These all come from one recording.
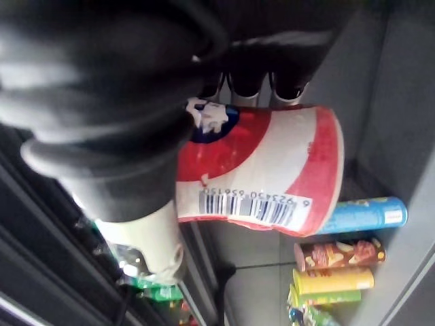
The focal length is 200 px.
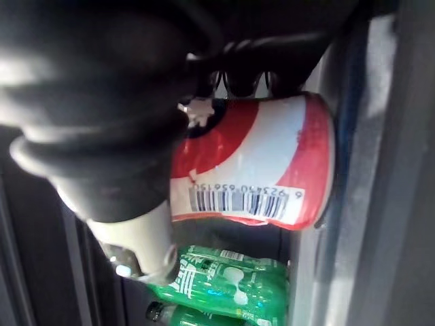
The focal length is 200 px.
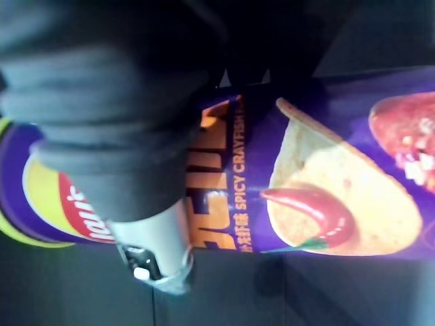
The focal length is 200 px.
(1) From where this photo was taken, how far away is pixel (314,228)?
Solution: It's about 7 cm away.
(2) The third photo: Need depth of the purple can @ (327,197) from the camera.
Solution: Roughly 7 cm.
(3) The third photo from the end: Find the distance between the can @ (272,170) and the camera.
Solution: The can @ (272,170) sits about 9 cm away.
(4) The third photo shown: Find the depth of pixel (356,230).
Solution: It's roughly 7 cm from the lens.
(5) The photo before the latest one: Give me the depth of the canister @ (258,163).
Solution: I'd say 8 cm.
